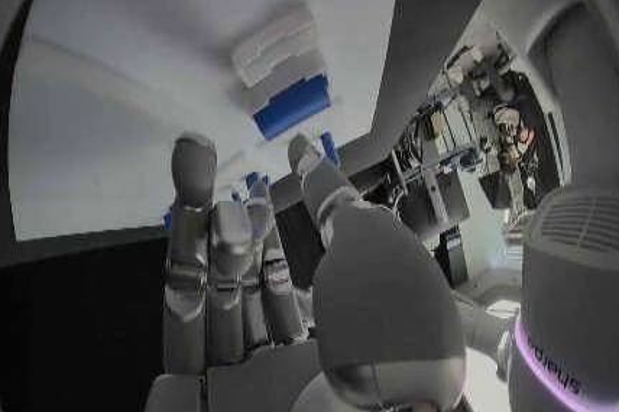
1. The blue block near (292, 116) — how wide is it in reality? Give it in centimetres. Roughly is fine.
About 2 centimetres, judging by the image.
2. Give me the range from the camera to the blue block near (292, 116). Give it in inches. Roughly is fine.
6 inches, roughly.
